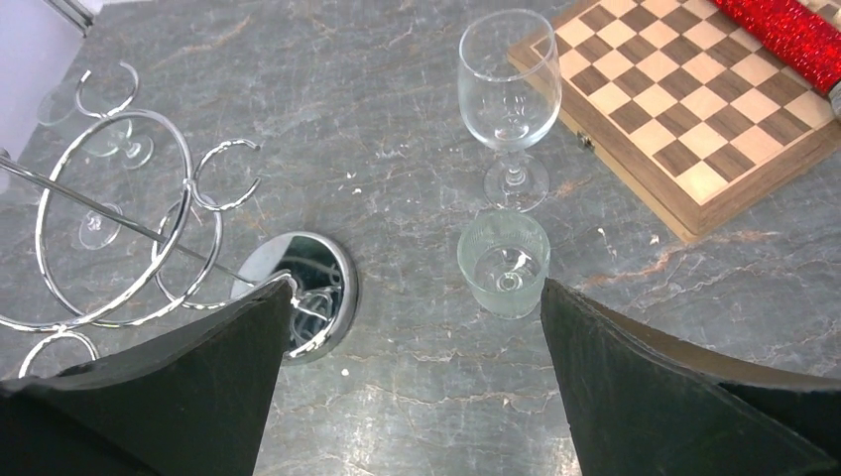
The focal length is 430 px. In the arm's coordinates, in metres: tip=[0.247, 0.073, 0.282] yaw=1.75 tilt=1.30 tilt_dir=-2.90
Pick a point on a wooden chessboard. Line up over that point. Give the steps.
Wooden chessboard: at (694, 109)
Going straight down, the gripper lands at: (490, 372)
Error right in the picture ~ 0.217 m
Error up in the picture ~ 0.234 m
Picture right, in the arm's axes = (cos(yaw), sin(yaw)) = (cos(1.75), sin(1.75)) = (-0.178, 0.984)
Picture up, in the arm's axes = (-sin(yaw), cos(yaw)) = (-0.984, -0.178)
Move = error right * picture right + error up * picture up = 0.217 * (-0.178, 0.984) + 0.234 * (-0.984, -0.178) = (-0.269, 0.172) m
Goal = tip + move = (0.247, 0.073) + (-0.269, 0.172) = (-0.022, 0.245) m
Length of the move = sqrt((-0.269)**2 + 0.172**2) = 0.319 m
Lined up before the move (within 0.02 m)? 0.319 >= 0.02, so no
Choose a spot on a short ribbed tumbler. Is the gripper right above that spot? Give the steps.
Short ribbed tumbler: at (504, 260)
Going straight down, the gripper lands at: (490, 372)
Error right in the picture ~ 0.021 m
Error up in the picture ~ 0.107 m
Picture right, in the arm's axes = (cos(yaw), sin(yaw)) = (cos(1.75), sin(1.75)) = (-0.178, 0.984)
Picture up, in the arm's axes = (-sin(yaw), cos(yaw)) = (-0.984, -0.178)
Move = error right * picture right + error up * picture up = 0.021 * (-0.178, 0.984) + 0.107 * (-0.984, -0.178) = (-0.109, 0.002) m
Goal = tip + move = (0.247, 0.073) + (-0.109, 0.002) = (0.138, 0.075) m
Length of the move = sqrt((-0.109)**2 + 0.002**2) = 0.109 m
Lined up (within 0.02 m)? 0.109 >= 0.02, so no
